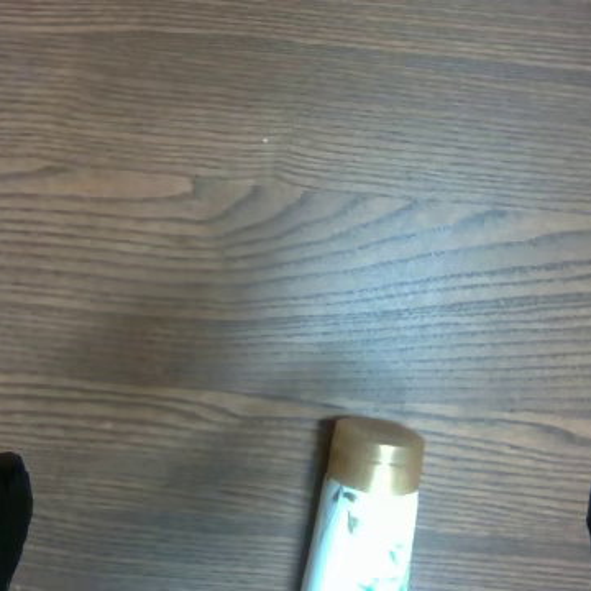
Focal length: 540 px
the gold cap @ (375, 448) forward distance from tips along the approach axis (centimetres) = 13.0
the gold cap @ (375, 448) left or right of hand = right
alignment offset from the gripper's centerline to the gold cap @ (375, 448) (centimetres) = right 3.6, down 10.9
